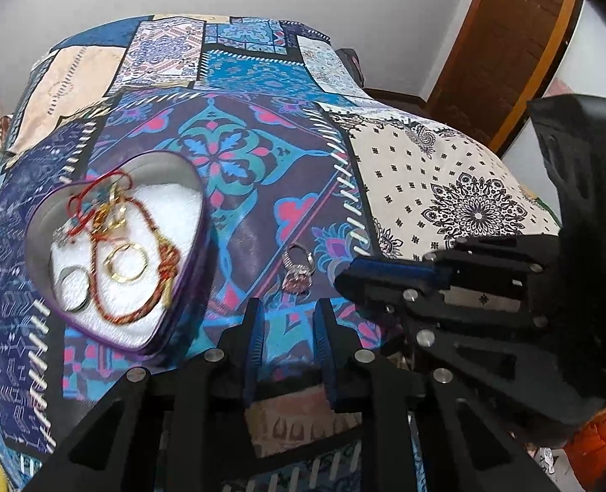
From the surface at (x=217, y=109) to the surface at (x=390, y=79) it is 194.1 centimeters.
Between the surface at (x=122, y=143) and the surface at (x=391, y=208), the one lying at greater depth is the surface at (x=391, y=208).
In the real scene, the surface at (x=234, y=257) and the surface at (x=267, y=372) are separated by 6.2 centimeters, point to point.
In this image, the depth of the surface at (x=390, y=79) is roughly 157.1 centimeters.
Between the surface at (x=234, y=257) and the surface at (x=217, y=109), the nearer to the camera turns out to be the surface at (x=234, y=257).
